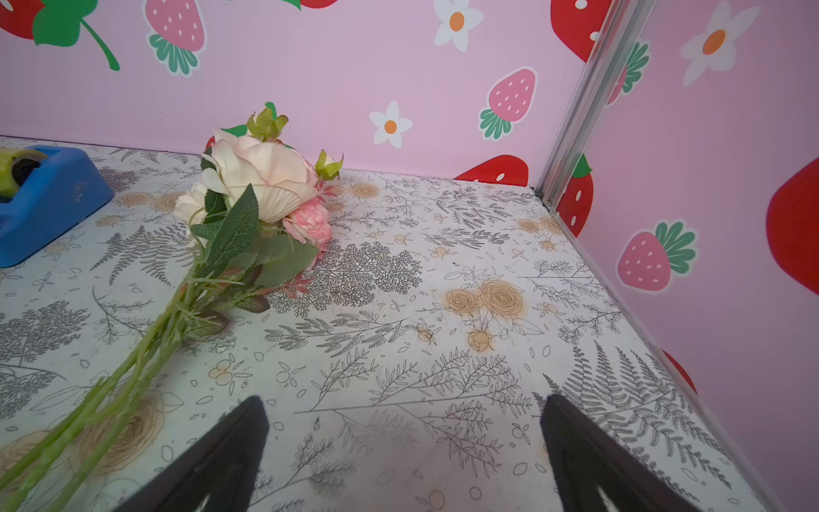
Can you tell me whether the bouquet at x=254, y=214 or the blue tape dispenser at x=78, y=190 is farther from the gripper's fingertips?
the blue tape dispenser
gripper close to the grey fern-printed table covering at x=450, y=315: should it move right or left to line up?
right
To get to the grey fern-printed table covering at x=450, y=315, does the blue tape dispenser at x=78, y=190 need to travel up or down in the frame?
down
